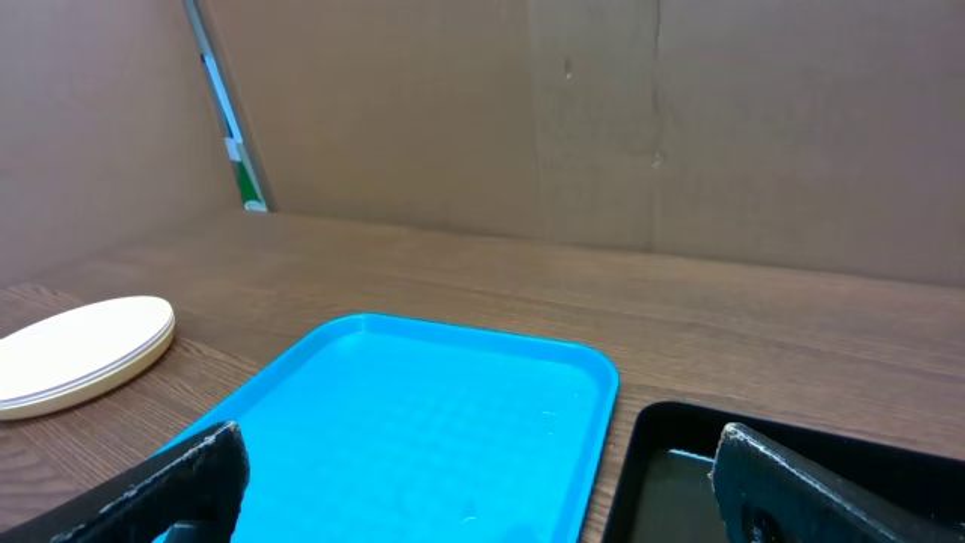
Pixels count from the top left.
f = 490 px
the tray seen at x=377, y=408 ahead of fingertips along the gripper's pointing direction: 9 inches
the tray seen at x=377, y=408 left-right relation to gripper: left
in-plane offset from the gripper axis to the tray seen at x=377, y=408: left: 3 inches, down: 8 inches
